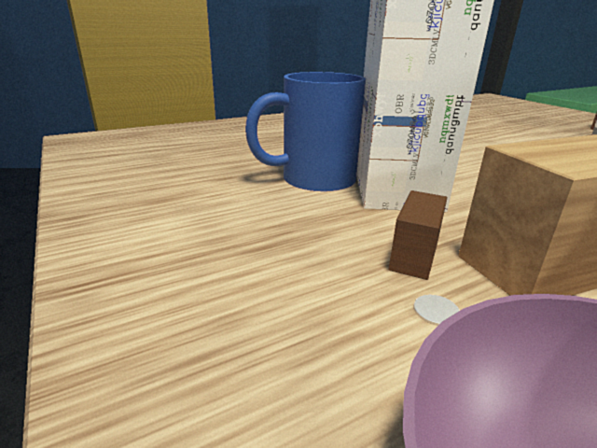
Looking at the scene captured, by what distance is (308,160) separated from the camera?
0.335m

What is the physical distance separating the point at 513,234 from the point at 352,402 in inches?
5.00

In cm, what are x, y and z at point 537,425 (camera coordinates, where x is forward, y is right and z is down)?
(14.4, 8.8, 7.4)

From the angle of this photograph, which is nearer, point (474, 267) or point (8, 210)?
point (474, 267)

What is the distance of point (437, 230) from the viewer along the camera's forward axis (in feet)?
0.706

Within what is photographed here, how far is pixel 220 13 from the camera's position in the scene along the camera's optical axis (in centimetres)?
228.3

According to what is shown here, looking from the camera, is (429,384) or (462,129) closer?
(429,384)

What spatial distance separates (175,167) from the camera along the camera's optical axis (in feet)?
1.289

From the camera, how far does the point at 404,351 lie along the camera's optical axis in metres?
0.182

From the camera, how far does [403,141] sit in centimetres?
28.9

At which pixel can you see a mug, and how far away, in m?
[314,129], 0.322 m

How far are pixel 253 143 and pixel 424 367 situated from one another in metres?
0.247

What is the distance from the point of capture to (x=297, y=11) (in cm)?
229.6

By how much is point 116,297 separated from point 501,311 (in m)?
0.187

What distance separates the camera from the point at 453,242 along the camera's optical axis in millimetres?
272

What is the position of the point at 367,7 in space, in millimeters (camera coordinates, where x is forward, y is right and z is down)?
(2302, 402, -1272)

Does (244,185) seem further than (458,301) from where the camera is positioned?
Yes

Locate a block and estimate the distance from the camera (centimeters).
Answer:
(417,234), 22.1 centimeters

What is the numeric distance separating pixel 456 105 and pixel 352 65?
2365mm
